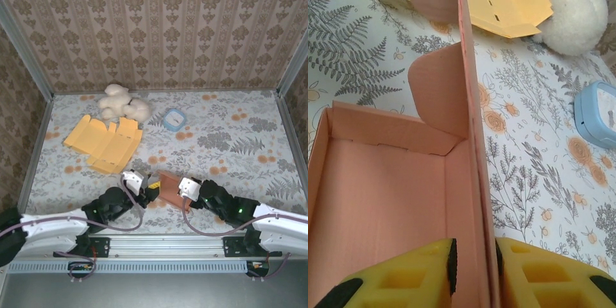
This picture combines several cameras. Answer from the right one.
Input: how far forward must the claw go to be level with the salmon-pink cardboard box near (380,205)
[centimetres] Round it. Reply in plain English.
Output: To be level with the salmon-pink cardboard box near (380,205), the gripper must still advance 8 cm.
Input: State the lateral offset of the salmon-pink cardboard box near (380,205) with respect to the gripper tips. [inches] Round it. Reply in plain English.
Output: Centering the tool tip on the salmon-pink cardboard box near (380,205) calls for a sideways translation of 3 in left.
